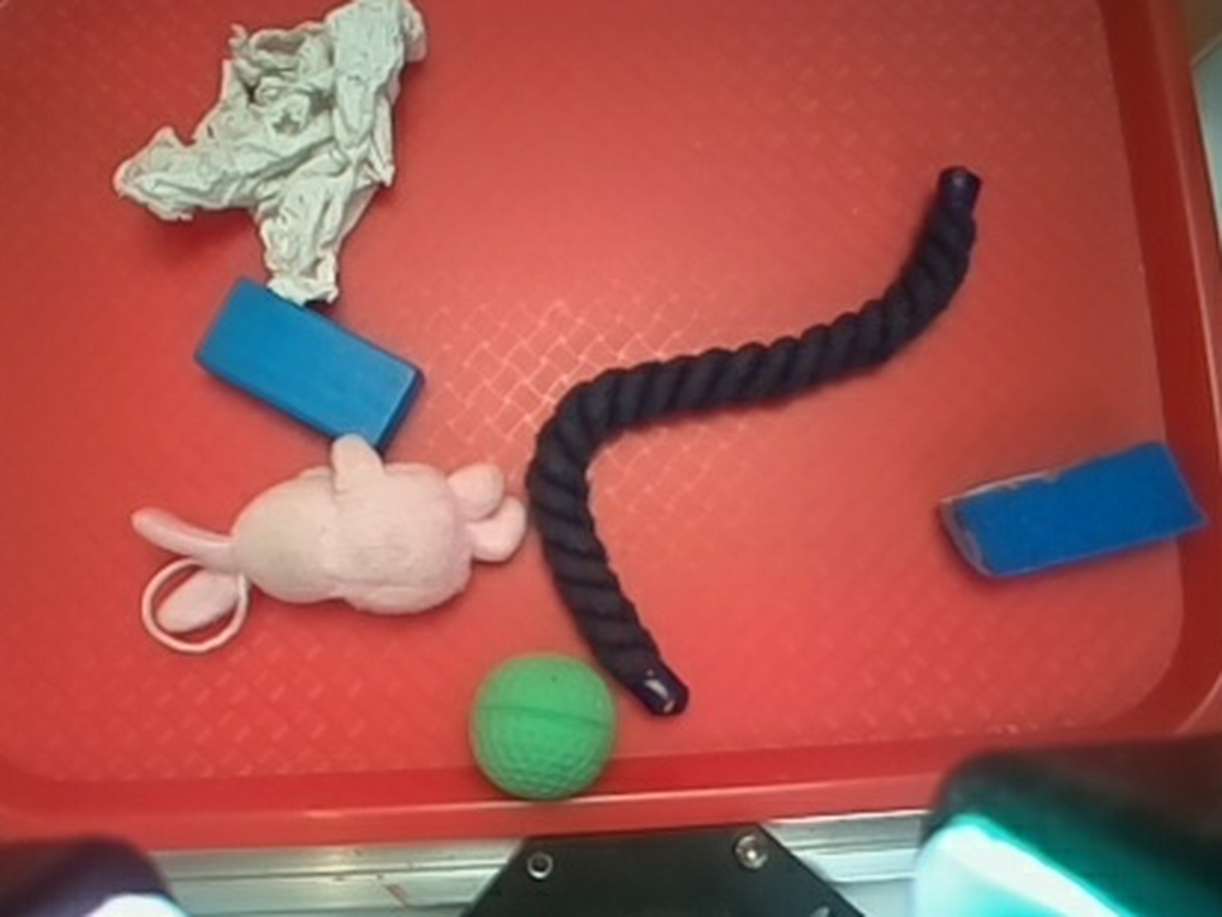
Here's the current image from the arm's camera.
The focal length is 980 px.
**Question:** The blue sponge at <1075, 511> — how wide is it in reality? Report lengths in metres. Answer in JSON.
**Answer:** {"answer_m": 0.026}

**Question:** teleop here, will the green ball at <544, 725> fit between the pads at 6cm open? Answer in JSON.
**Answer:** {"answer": true}

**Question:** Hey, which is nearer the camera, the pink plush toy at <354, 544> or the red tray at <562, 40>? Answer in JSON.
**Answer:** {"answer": "pink plush toy"}

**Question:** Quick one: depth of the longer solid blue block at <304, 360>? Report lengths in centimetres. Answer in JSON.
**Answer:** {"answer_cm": 27.3}

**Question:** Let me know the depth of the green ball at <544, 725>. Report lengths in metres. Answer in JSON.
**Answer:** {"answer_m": 0.248}

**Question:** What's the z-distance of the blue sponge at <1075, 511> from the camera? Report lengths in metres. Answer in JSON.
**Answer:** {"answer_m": 0.268}

